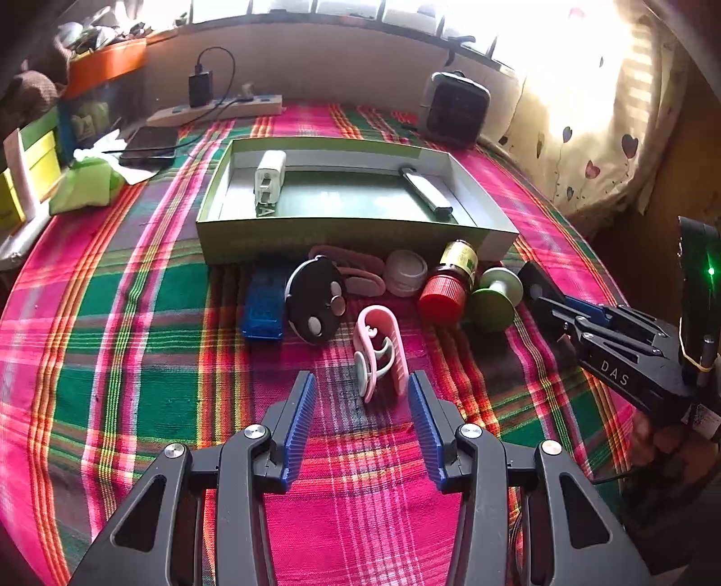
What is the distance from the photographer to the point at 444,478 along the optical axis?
63mm

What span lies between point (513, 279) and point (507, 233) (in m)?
0.053

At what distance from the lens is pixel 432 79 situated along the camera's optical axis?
0.336 metres

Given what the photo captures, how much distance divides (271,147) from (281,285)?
0.174 m

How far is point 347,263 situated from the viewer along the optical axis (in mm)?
169

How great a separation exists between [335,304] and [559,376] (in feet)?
0.567

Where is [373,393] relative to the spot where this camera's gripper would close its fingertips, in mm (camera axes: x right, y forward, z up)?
(7, 6, -10)

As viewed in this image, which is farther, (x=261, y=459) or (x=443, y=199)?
(x=443, y=199)

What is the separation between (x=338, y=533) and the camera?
0.303 feet

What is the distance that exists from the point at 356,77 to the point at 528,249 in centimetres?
51.3

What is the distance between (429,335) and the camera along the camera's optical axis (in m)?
0.165

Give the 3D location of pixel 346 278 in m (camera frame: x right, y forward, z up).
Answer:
(-0.008, 0.163, 0.016)

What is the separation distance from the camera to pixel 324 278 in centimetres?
14.7

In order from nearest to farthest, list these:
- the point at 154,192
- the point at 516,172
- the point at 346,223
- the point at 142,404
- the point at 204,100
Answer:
the point at 142,404 → the point at 346,223 → the point at 154,192 → the point at 204,100 → the point at 516,172

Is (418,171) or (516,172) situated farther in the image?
(516,172)

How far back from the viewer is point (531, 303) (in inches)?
7.68

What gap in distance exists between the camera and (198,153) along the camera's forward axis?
26.1cm

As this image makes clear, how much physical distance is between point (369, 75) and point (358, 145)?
1.277 ft

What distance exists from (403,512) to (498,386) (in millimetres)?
94

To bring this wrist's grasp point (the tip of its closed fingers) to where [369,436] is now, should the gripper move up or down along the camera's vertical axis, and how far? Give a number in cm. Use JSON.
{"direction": "down", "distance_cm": 2.7}

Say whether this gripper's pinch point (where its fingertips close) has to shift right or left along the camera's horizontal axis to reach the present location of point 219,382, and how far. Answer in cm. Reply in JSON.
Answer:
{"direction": "left", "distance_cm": 7.1}

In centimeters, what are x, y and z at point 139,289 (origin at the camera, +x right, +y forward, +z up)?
(-14.9, 14.5, 1.2)

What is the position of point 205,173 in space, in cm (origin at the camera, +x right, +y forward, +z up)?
(-15.8, 23.0, 13.6)

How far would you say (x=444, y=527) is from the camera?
9.9 cm

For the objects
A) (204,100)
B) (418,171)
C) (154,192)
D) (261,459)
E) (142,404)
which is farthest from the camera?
(204,100)

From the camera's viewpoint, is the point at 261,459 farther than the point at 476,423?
No

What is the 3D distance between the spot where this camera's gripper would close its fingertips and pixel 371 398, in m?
0.013
